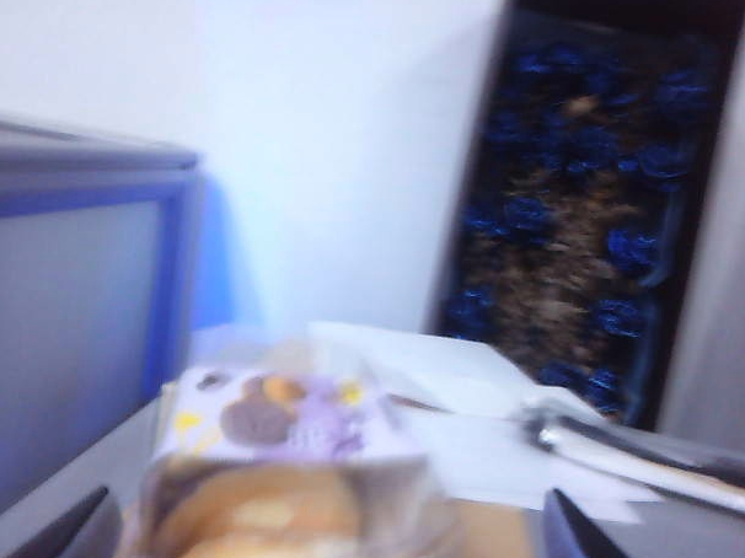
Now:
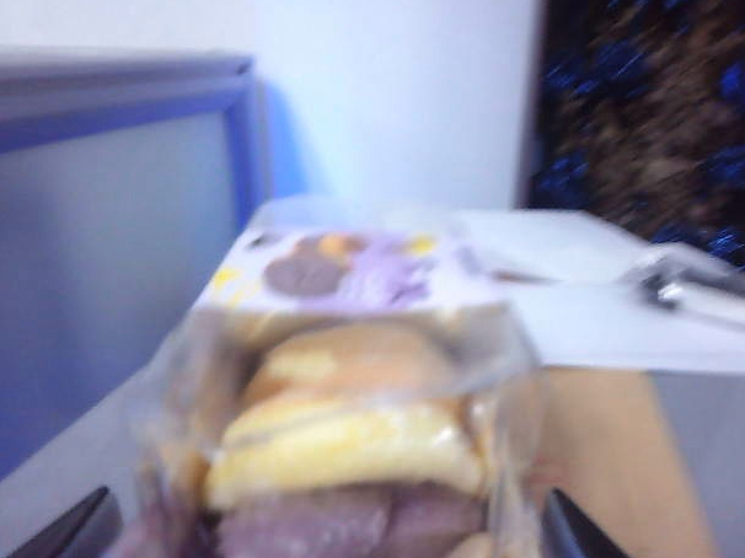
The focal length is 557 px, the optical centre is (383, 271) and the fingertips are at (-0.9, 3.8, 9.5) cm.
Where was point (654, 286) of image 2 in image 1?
[536, 429]
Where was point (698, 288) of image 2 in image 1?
[572, 434]
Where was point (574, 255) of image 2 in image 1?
[473, 386]
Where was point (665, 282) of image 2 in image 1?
[545, 425]
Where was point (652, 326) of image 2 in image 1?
[532, 465]
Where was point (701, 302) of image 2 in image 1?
[573, 448]
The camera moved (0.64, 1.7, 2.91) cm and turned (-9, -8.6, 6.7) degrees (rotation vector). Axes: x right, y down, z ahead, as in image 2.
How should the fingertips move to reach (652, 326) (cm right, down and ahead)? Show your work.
Match in image 1: (532, 465)
Lens distortion: small
With the camera's turn undone = (532, 465) rotated by (9, 8.6, -6.7) degrees = (635, 356)
Shift in y = 356 − 326 = 30 px
Pixels from centre = 356 − 271 = 85 px
Depth = (focal length × move down − pixels from centre × move ahead) ÷ shift = (557 × 1.7 − 85 × 2.91) ÷ 30 = (946.9 − 247.35) ÷ 30 = 699.55 ÷ 30 = 23.3 cm
Right of the camera = (x − centre x) × depth ÷ focal length = (652 − 383) × 23.3 ÷ 557 = 11.3 cm
Down from the camera = (y − centre y) × depth ÷ focal length = (326 − 271) × 23.3 ÷ 557 = 2.3 cm
From the fingertips = (right, down, depth) − fingertips = (11.3, 2.3, 23.3) − (-0.9, 3.8, 9.5) = (12.2, -1.5, 13.8) cm
Would closing now pinch that exact spot? no
